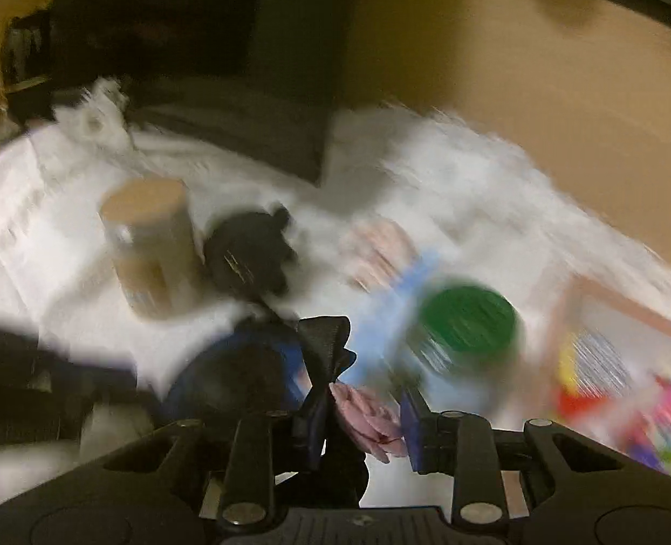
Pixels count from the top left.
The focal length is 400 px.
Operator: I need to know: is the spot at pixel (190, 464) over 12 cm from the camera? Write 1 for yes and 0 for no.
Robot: 0
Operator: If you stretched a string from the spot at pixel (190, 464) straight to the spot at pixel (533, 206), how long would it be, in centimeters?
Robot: Roughly 32.9 cm.
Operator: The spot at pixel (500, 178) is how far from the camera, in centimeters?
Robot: The camera is 32.1 cm from the spot at pixel (500, 178).
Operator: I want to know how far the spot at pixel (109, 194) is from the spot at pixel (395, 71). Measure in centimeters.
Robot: Roughly 29.7 cm in a straight line.
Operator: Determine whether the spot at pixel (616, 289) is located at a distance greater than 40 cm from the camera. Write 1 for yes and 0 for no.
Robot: 0
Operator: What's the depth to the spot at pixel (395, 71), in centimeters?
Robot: 37.6 cm.
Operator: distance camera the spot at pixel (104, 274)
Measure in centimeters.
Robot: That's 34.1 cm.
